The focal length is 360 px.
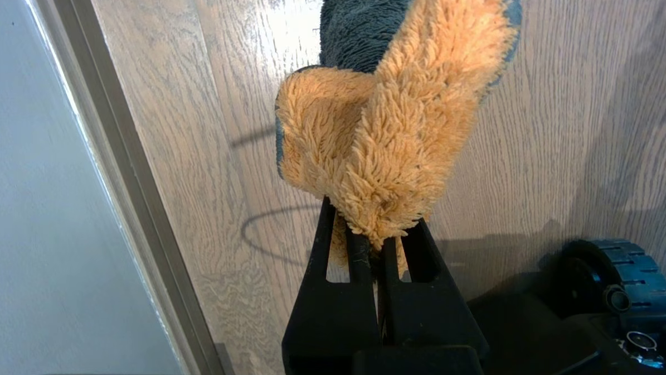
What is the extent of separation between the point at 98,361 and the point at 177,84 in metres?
0.35

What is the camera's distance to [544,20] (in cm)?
43.4

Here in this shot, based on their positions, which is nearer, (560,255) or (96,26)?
(96,26)

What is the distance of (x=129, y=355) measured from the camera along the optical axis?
0.48m

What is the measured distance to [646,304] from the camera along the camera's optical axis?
16.08 inches

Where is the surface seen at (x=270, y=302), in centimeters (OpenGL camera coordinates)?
(-10.6, -19.6, -62.3)

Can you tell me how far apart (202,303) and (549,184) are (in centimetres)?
58.3

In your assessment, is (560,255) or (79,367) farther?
(560,255)

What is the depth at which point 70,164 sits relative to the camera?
40.5 centimetres

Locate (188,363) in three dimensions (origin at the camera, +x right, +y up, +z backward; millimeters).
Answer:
(-241, -292, -603)

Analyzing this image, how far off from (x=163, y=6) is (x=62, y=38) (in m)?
0.11

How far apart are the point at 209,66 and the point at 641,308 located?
0.58 metres

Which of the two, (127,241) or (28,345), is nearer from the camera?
(28,345)

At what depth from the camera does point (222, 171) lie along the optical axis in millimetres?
523

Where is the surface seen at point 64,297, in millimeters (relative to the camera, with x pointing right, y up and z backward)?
(-290, -119, -393)

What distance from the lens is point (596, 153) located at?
50.2 cm

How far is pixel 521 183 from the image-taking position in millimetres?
523

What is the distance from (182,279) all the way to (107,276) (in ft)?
0.47

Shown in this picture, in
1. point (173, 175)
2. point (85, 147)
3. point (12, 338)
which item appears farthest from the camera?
point (173, 175)

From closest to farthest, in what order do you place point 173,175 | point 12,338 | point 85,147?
point 12,338 → point 85,147 → point 173,175

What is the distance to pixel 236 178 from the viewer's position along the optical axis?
20.77 inches

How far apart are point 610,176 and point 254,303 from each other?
1.901 feet

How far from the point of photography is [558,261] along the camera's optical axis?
22.55 inches
